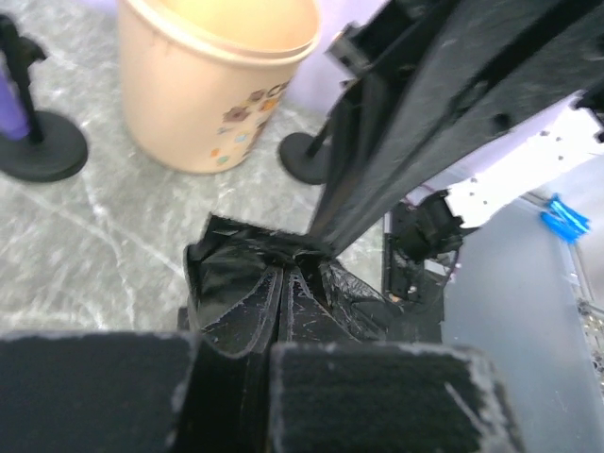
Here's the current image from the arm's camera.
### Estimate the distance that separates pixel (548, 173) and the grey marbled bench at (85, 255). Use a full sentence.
The segment joining pixel (548, 173) and the grey marbled bench at (85, 255) has a length of 572mm.

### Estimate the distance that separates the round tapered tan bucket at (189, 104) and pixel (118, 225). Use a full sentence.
The segment joining the round tapered tan bucket at (189, 104) and pixel (118, 225) has a length of 185mm.

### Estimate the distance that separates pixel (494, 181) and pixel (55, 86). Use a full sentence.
The segment joining pixel (494, 181) and pixel (55, 86) has a length of 640mm.

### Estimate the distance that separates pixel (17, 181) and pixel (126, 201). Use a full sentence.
The segment joining pixel (17, 181) and pixel (126, 201) has a length of 126mm.

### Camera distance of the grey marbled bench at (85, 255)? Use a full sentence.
The camera sees the grey marbled bench at (85, 255) at a depth of 446mm.

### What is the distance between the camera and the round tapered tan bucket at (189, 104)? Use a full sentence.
Relative to the camera, the round tapered tan bucket at (189, 104) sits at a depth of 426mm.

